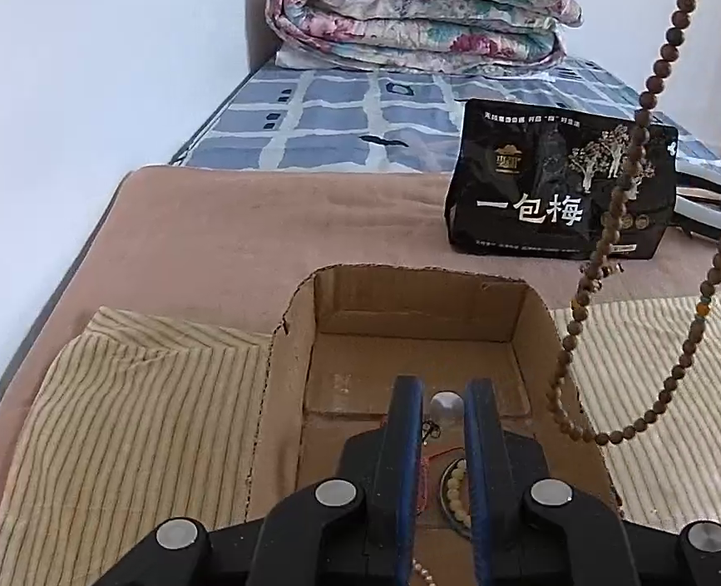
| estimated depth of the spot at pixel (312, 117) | 0.854 meters |
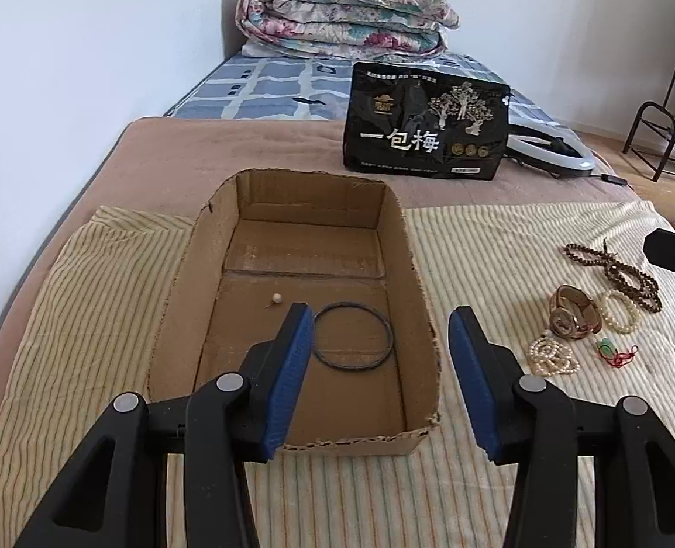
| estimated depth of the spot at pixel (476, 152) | 0.468 meters |
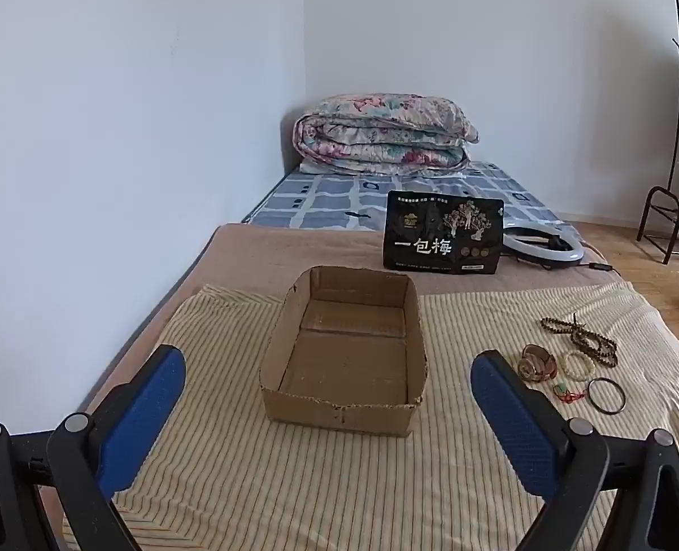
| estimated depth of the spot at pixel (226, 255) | 0.706 meters |
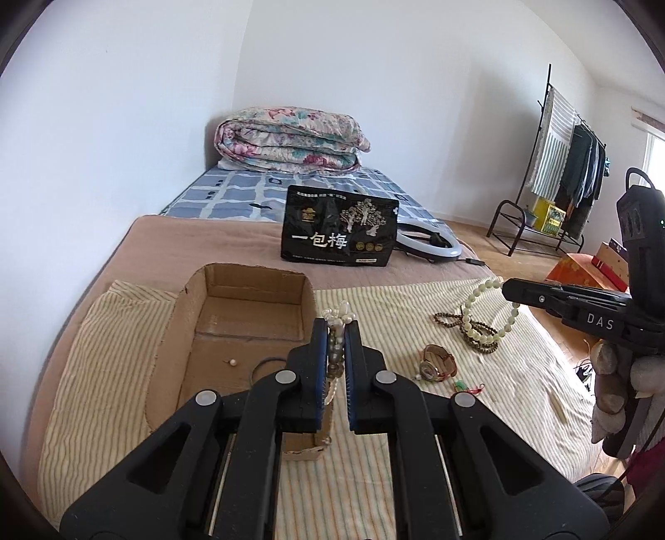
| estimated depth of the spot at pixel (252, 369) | 0.283 meters |
